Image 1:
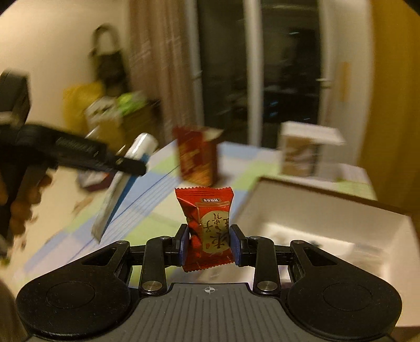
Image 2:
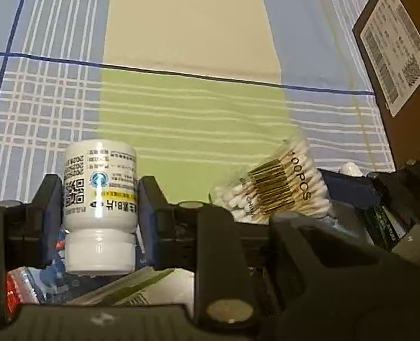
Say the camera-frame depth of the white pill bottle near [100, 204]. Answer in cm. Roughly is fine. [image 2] The depth at the white pill bottle near [100, 204] is 14 centimetres.
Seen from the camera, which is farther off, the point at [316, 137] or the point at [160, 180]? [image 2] Of the point at [316, 137] and the point at [160, 180], the more remote from the camera is the point at [316, 137].
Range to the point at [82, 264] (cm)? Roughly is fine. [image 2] In camera coordinates, the point at [82, 264] has a depth of 13 centimetres.
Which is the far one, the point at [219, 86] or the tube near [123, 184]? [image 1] Looking at the point at [219, 86] and the tube near [123, 184], the one further back is the point at [219, 86].
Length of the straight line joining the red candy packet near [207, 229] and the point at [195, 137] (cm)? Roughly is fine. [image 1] distance from the red candy packet near [207, 229] to the point at [195, 137] is roughly 38 centimetres
